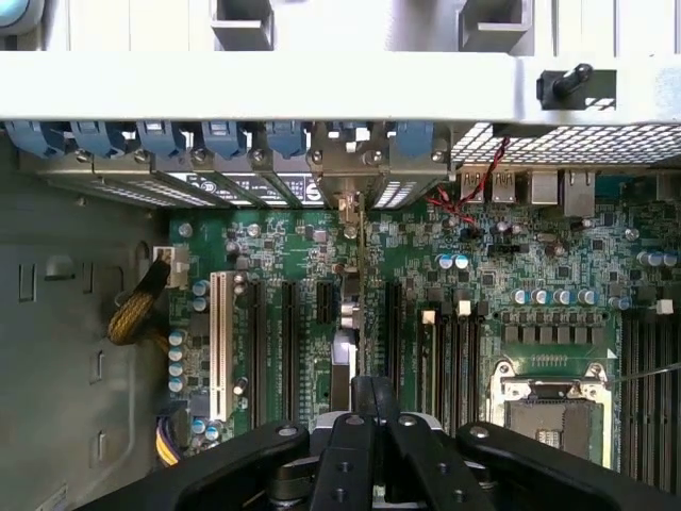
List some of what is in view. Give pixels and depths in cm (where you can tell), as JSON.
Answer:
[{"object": "gpu", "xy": [361, 277]}, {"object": "green motherboard", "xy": [532, 257], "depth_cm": 25.2}]

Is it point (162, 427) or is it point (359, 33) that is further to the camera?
point (359, 33)

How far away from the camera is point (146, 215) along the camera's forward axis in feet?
0.794

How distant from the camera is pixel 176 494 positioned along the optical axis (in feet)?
0.250

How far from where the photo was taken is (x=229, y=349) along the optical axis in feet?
0.818

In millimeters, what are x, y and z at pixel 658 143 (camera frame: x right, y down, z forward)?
(135, -49, 175)

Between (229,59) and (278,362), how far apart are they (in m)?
0.188

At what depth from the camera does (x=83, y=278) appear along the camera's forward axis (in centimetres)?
18.6

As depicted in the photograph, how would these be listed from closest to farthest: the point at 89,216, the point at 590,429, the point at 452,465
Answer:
the point at 452,465, the point at 89,216, the point at 590,429

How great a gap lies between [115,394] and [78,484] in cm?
4.2

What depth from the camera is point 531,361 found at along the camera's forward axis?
0.251m

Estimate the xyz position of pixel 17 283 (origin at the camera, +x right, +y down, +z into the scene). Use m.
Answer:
(-0.115, 0.008, 0.148)

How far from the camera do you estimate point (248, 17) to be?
9.83 inches

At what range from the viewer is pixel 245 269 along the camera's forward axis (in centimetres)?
25.4

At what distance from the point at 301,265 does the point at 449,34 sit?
0.581ft

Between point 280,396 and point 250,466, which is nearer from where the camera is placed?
point 250,466

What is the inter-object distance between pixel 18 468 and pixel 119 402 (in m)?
0.066

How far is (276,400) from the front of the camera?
253 mm
